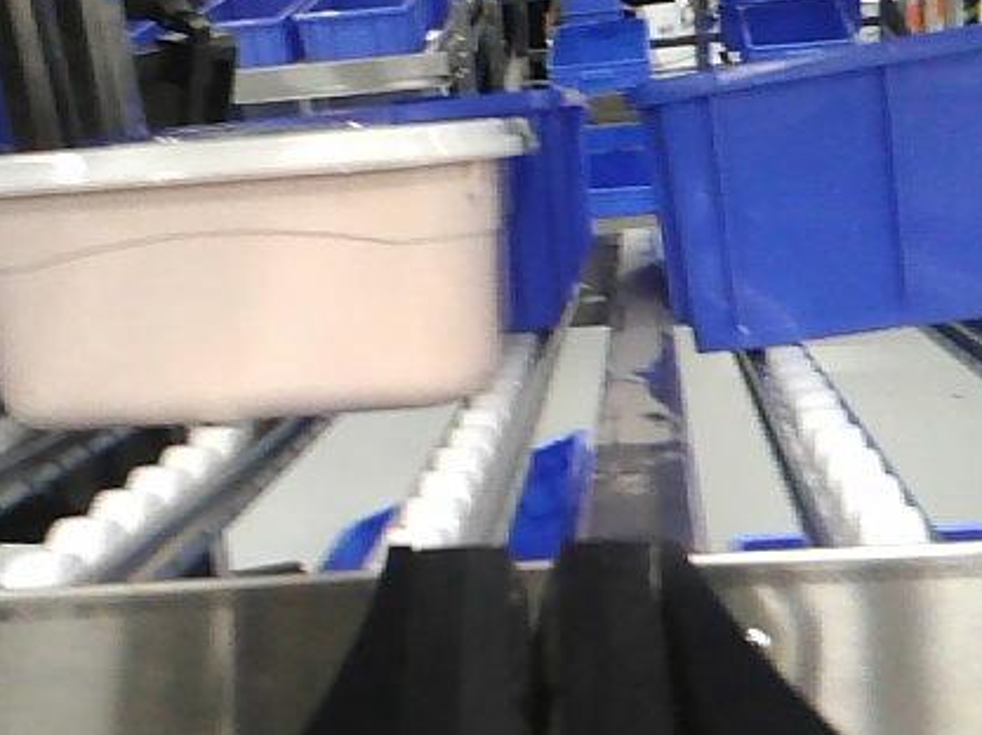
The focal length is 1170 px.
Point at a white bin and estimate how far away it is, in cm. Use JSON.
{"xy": [243, 262], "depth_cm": 57.7}
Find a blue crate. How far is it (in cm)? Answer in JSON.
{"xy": [971, 180], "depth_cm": 66.7}
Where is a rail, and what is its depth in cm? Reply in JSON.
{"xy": [55, 700], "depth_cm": 35.5}
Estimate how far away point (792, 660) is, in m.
0.328
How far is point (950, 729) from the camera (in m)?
0.330
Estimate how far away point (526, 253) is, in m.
0.778
